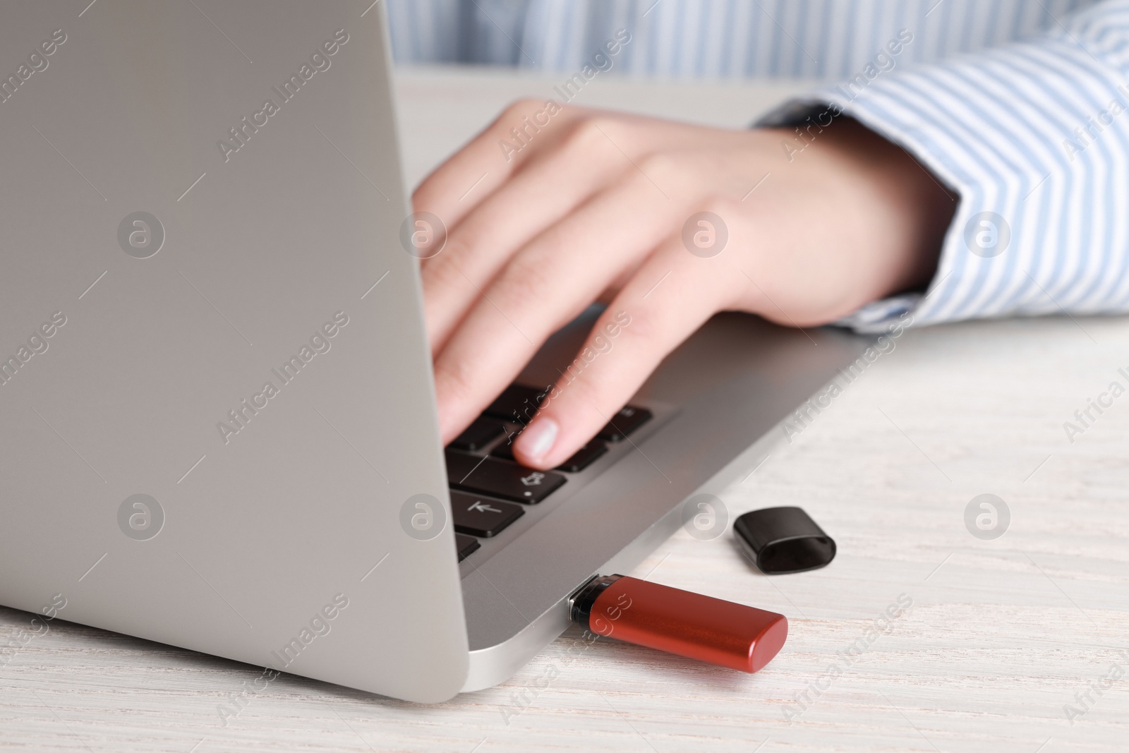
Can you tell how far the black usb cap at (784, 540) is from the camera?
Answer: 33.9 cm
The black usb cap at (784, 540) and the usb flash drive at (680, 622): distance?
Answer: 4.5 cm
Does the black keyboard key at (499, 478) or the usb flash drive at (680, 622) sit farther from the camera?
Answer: the black keyboard key
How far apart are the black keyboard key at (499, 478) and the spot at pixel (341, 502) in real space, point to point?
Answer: 9.0 cm
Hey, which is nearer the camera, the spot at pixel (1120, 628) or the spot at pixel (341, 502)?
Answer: the spot at pixel (341, 502)
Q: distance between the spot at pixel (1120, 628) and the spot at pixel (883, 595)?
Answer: 5.0 cm
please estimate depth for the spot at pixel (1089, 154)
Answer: 51.0 cm
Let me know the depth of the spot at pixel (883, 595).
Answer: 33.1 cm
